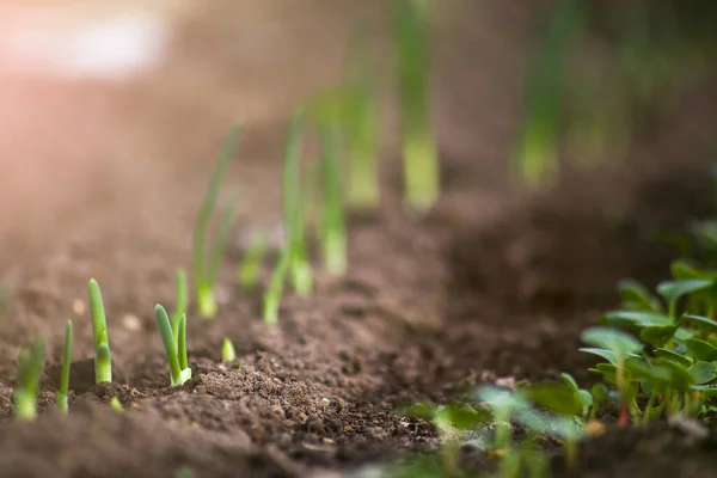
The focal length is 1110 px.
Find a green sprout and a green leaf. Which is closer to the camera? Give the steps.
Green sprout: at (221, 240), depth ≈ 56.9 cm
Green leaf: at (636, 319), depth ≈ 49.1 cm
Depths: 49.1 < 56.9
Closer: green leaf
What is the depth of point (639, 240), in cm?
74.5
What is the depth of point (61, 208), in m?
0.740
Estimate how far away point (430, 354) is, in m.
0.583
